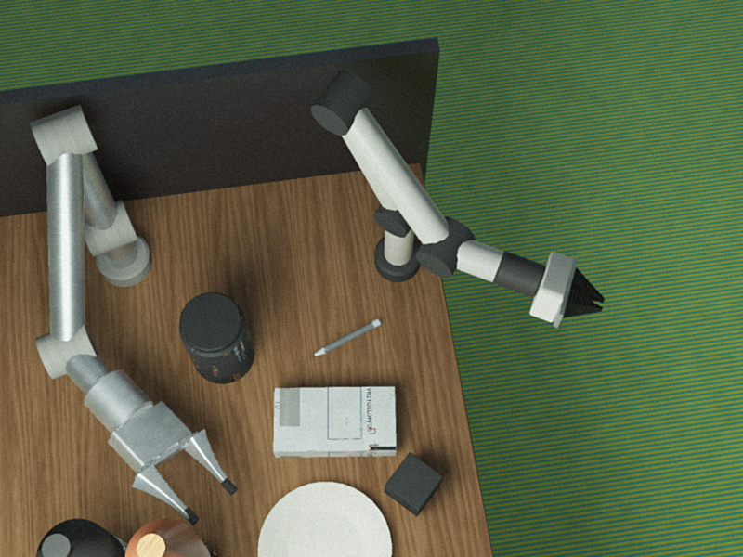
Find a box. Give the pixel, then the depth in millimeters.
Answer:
(334, 421), 1495 millimeters

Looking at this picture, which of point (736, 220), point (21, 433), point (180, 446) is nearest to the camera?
point (180, 446)

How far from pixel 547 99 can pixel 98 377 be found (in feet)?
4.55

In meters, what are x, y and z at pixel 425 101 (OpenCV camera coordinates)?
(0.076, -0.248, 1.516)

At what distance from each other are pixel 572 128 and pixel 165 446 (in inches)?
53.78

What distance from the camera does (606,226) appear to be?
91.74 inches

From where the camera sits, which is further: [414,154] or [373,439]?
[414,154]

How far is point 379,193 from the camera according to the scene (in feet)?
4.59

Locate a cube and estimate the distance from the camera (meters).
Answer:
(413,484), 1.446 meters

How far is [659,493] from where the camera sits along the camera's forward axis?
211.9 centimetres

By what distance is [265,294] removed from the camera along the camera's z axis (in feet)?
5.27

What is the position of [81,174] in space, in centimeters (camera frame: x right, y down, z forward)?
(-37.1, -13.2, 138.2)

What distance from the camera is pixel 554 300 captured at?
4.288 ft

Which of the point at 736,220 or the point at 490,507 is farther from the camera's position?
the point at 736,220

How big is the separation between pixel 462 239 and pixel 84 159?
1.620 feet

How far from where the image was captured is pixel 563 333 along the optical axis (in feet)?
7.35

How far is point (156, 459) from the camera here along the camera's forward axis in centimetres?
138.3

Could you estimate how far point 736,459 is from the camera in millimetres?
2145

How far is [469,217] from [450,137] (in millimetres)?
199
